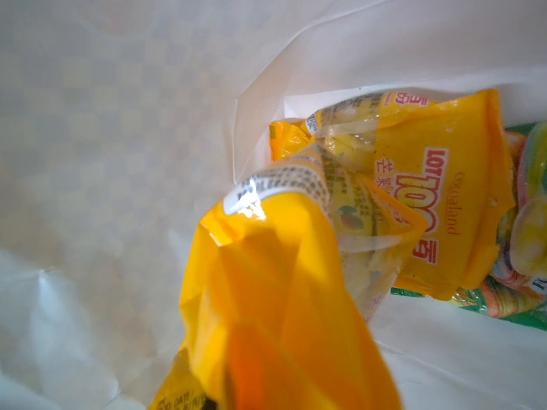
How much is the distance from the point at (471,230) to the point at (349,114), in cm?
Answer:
11
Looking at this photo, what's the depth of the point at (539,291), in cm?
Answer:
14
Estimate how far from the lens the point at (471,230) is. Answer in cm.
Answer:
14
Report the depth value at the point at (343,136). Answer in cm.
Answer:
17
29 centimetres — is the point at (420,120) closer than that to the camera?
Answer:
yep
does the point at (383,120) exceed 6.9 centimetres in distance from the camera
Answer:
yep
